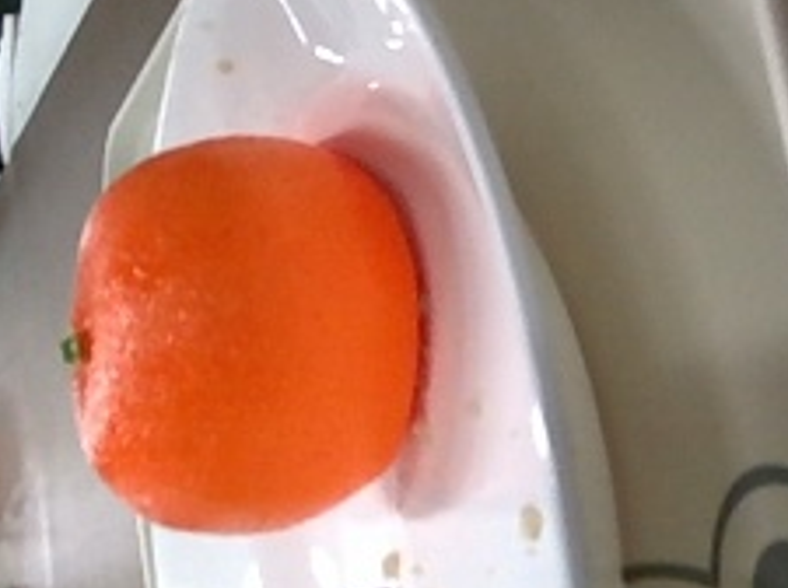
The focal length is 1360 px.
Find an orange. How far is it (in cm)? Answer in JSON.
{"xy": [246, 302], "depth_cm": 22.5}
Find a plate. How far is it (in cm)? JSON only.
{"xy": [299, 33], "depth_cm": 25.2}
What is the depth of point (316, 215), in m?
0.234
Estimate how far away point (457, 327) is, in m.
0.235
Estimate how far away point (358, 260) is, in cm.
23.5
